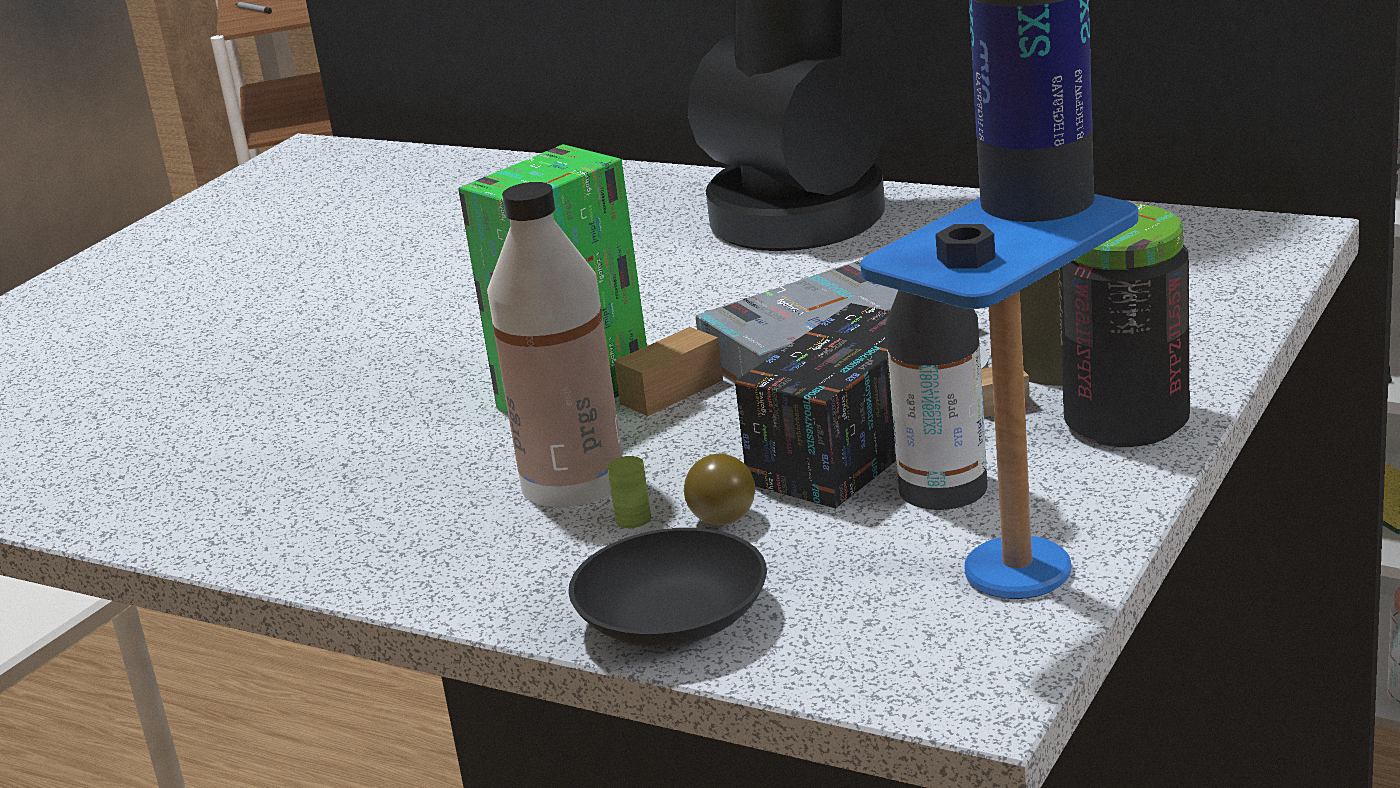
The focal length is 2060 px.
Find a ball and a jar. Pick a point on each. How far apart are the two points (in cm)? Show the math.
Ball: pixel (719, 489), depth ≈ 121.0 cm
Jar: pixel (1128, 334), depth ≈ 122.6 cm
Offset in the image plane ≈ 26.0 cm
Depth offset = 122.6 − 121.0 = 1.6 cm
Distance = √(offset in the image plane² + depth offset²) = √(26.0² + 1.6²) = 26.0 cm
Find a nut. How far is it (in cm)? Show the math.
Pixel: (965, 246)
Edges: (936, 246), (994, 246)
Apparent size = 994 − 936 = 58 px
Actual size ≈ 2.9 cm
Depth = focal length × actual size / apparent size = 2060 × 2.9 / 58 = 103.0 cm
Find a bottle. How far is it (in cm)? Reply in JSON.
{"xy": [936, 402], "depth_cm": 119.1}
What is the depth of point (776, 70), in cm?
157.4
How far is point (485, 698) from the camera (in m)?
2.349
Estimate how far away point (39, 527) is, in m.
1.332
